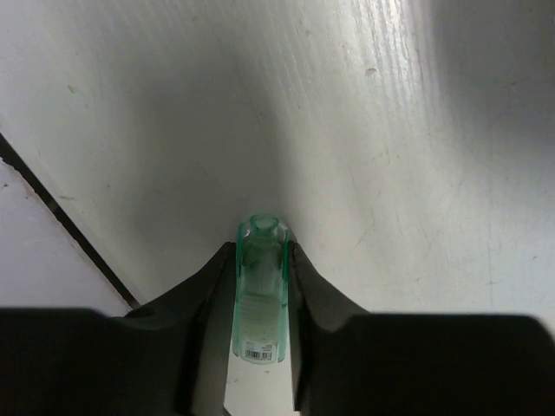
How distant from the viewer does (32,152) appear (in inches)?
5.10

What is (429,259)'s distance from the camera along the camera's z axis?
5.87 inches

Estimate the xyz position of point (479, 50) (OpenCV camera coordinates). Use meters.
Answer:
(0.063, -0.051, 0.105)

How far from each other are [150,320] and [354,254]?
10.1 centimetres

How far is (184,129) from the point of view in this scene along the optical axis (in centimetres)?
12.3

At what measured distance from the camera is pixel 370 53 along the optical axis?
107 mm

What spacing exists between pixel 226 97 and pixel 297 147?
0.03 meters

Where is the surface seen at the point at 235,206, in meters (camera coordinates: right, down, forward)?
(-0.017, -0.003, 0.139)

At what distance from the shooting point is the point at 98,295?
168 millimetres

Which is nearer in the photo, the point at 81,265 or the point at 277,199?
the point at 277,199

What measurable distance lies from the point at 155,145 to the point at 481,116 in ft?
0.38

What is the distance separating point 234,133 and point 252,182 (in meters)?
0.02

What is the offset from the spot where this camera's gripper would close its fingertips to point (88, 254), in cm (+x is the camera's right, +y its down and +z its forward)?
(-8.1, 0.2, 0.6)

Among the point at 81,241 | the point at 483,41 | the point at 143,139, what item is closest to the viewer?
the point at 483,41

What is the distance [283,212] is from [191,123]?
0.05 m

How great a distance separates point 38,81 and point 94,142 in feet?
0.08

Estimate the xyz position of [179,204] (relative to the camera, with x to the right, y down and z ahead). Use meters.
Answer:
(-0.040, -0.004, 0.139)

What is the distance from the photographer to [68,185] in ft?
0.45

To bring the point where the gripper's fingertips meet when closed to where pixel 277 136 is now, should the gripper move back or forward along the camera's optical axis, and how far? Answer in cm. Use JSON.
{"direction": "back", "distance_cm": 2.7}

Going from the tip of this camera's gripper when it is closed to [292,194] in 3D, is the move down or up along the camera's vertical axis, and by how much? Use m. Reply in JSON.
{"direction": "up", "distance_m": 0.024}

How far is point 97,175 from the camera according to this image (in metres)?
0.13

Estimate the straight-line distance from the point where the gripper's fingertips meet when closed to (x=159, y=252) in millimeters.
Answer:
47

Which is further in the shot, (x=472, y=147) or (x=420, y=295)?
(x=420, y=295)

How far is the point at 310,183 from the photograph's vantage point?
13.2cm

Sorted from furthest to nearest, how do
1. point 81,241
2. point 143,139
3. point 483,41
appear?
point 81,241 > point 143,139 > point 483,41

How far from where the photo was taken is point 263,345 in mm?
141

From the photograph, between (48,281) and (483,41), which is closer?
(483,41)
